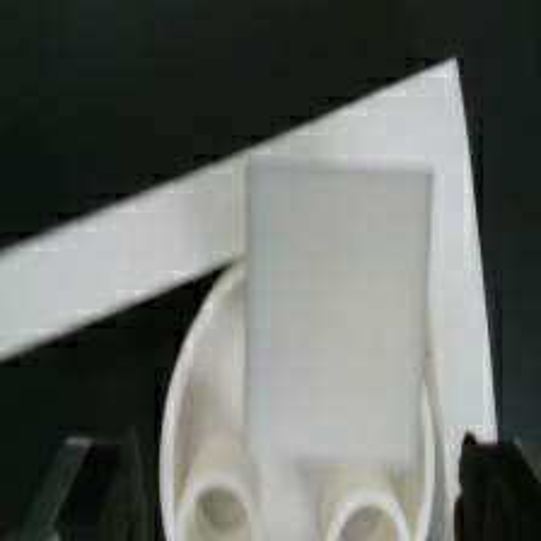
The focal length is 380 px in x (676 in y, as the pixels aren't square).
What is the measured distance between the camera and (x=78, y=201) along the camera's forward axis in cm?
16.2

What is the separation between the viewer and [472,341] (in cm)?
13.9

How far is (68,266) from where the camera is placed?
0.435ft

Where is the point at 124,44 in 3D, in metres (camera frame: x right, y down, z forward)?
(-0.062, -0.051, 0.158)

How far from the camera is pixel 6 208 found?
16.1 cm

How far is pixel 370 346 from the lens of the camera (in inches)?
3.13

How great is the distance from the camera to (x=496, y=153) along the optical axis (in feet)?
0.540

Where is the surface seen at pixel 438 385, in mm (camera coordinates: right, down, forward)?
(60, 25, 141)

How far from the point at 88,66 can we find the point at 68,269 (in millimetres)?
54

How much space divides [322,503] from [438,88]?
0.104 m

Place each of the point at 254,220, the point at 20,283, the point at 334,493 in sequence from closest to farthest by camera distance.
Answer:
1. the point at 254,220
2. the point at 20,283
3. the point at 334,493

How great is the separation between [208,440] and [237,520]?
2.4cm

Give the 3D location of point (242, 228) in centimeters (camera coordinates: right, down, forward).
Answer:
(-1.1, -0.7, 13.3)

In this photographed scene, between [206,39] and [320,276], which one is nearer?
[320,276]

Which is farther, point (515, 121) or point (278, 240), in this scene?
point (515, 121)

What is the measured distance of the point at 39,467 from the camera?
0.169 meters

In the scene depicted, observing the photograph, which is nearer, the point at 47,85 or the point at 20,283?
the point at 20,283

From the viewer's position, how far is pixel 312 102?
161 mm

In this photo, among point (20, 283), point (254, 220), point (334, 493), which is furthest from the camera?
point (334, 493)

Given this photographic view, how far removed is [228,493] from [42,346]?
0.287ft

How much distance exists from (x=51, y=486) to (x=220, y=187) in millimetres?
76

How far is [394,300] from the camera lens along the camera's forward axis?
0.256 feet

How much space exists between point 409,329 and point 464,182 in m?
0.073
